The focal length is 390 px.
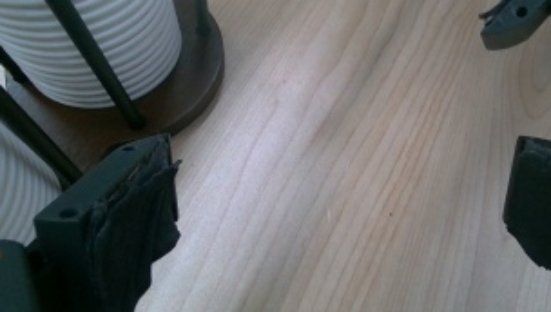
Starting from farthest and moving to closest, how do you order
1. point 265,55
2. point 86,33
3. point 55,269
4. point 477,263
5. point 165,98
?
point 265,55, point 165,98, point 477,263, point 86,33, point 55,269

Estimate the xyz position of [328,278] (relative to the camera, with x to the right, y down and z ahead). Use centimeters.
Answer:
(2.3, 5.2, 16.9)

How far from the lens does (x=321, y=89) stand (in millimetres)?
213

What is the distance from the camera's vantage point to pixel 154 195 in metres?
0.085

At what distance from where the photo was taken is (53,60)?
16.2 cm

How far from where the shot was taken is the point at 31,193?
0.145 m

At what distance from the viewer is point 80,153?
181 millimetres

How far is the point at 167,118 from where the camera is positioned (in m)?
0.190

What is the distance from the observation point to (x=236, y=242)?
175mm

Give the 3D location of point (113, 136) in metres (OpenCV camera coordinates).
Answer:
(-0.074, -0.009, 0.185)

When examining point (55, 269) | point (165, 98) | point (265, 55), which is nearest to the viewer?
point (55, 269)

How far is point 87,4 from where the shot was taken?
0.467 ft

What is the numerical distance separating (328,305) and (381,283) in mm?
25

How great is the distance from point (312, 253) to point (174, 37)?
12.3cm

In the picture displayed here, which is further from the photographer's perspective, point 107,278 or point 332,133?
point 332,133

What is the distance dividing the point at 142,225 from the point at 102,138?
118 millimetres

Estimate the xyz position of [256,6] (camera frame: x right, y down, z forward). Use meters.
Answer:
(-0.011, -0.092, 0.241)

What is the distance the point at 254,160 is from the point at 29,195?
0.092 meters

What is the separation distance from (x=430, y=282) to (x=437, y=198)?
1.58 inches

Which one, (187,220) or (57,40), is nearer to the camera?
(57,40)

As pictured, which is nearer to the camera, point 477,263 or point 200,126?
point 477,263

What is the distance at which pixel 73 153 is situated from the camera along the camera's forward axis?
7.11 inches

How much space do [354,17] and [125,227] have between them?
206 mm
